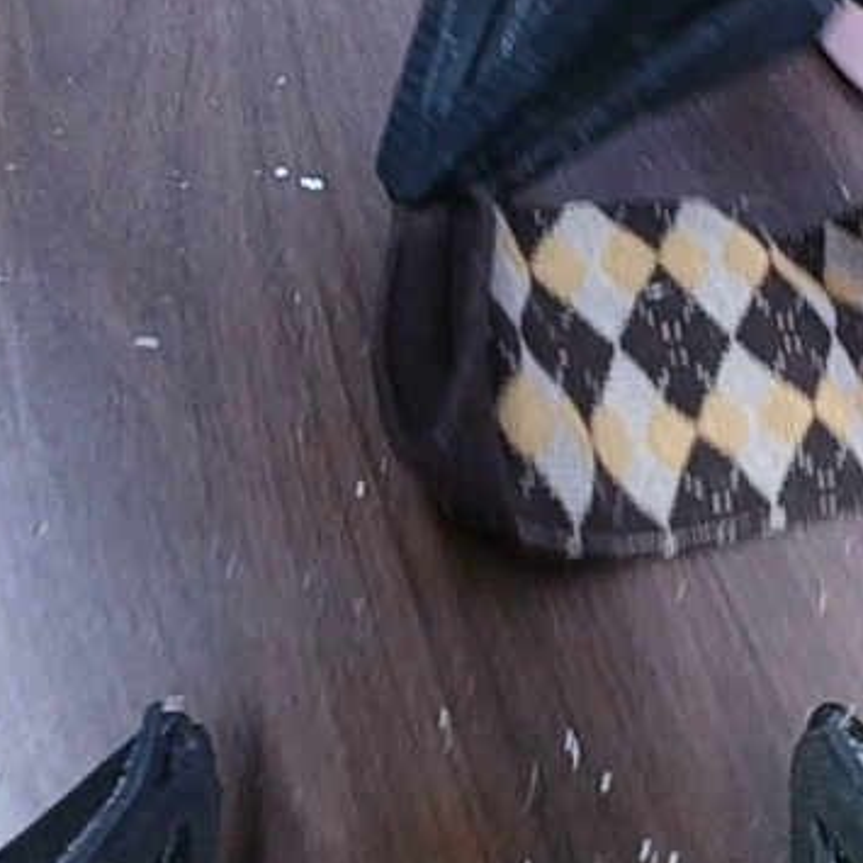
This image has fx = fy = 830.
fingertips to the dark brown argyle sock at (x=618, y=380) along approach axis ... 8 cm
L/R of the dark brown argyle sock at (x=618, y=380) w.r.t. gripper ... right
